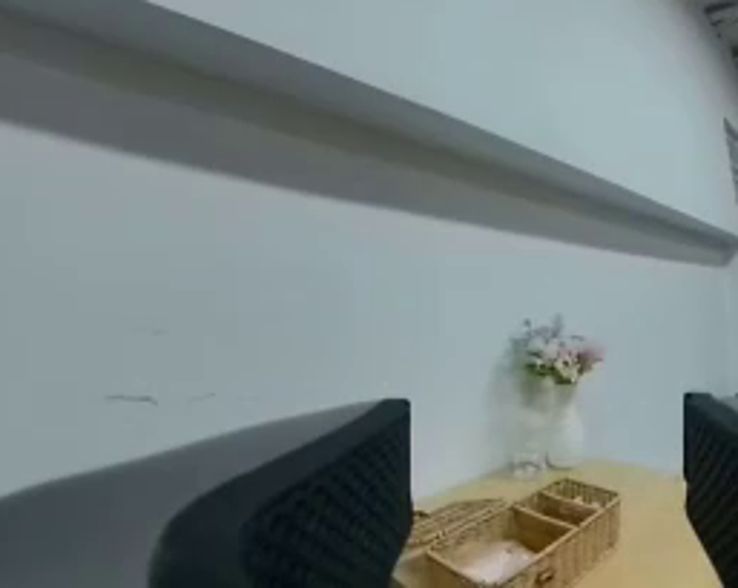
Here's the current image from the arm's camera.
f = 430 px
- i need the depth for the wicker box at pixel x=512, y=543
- 58.4cm
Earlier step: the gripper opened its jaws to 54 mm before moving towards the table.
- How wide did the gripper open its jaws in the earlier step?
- 54 mm
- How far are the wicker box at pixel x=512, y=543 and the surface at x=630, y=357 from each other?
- 102.5cm
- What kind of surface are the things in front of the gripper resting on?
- They are resting on a light, wood-coloured tabletop.
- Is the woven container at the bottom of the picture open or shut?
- Open
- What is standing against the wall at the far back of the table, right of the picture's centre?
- It is a bunch of pink and white flowers in a pale vase.
